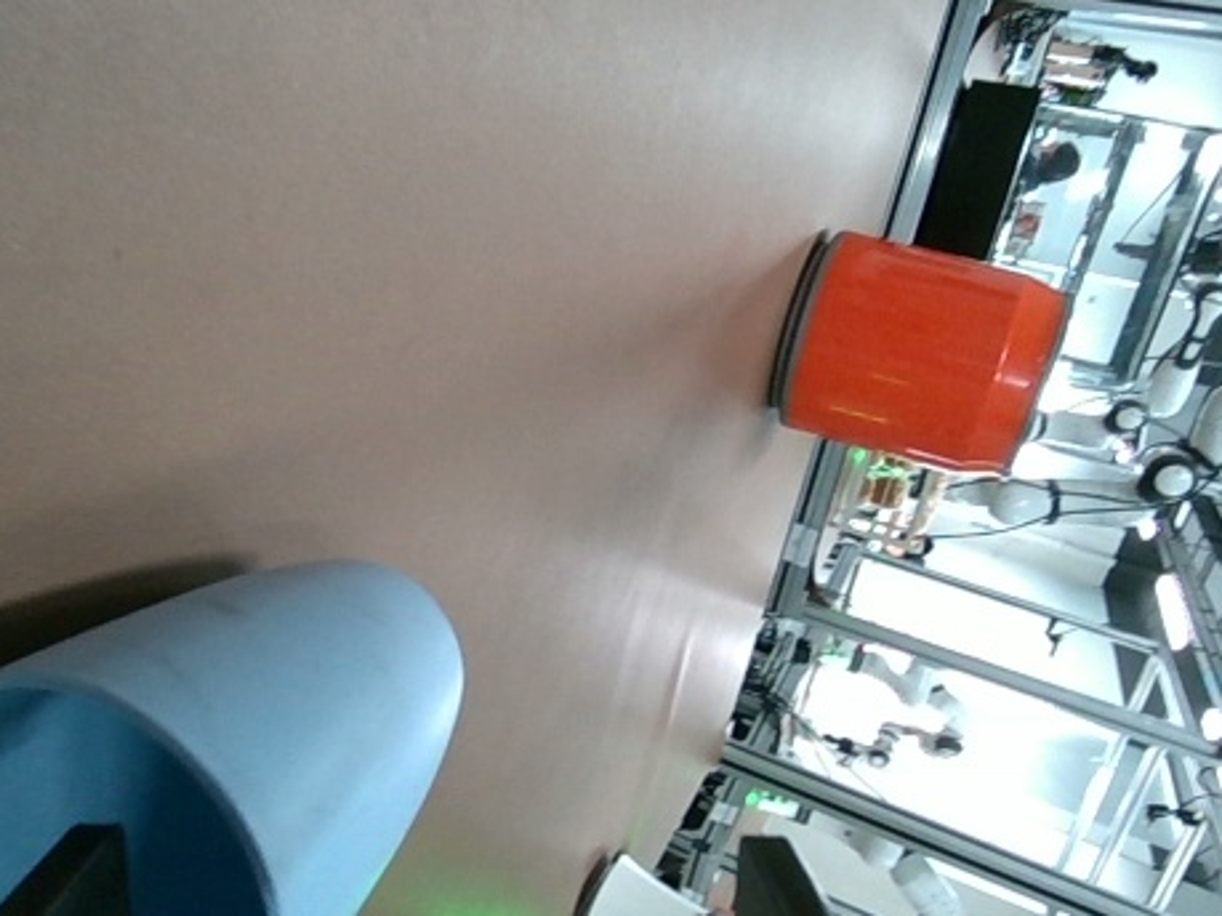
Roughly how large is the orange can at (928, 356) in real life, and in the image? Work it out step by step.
True size ≈ 19.2 cm
Edge pixels: (789, 319), (1038, 386)
Size in pixels = √((1038 - 789)² + (386 - 319)²) = 258 px
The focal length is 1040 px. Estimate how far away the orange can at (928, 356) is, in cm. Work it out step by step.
Depth = focal length × true size / size in pixels = 1040 × 19.2 / 258 = 77.4 cm
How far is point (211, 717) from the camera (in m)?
0.165
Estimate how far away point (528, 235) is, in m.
0.345
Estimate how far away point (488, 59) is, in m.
0.284
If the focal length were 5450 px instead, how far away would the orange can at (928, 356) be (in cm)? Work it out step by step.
Depth = focal length × true size / size in pixels = 5450 × 19.2 / 258 = 405.6 cm
